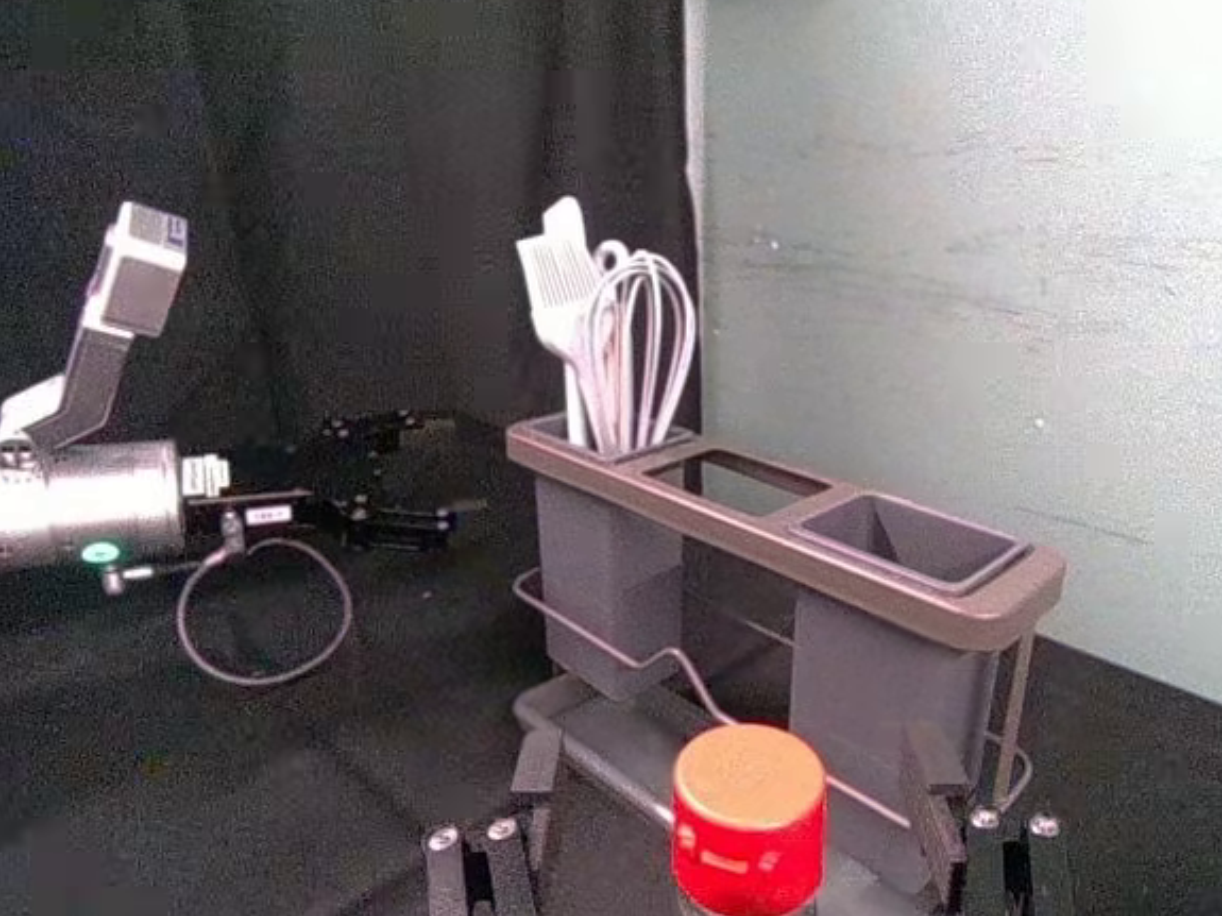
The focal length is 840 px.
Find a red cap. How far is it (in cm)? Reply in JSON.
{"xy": [747, 815], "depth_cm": 14.3}
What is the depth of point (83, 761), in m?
0.41
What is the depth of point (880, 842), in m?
0.29
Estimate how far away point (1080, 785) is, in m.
0.40
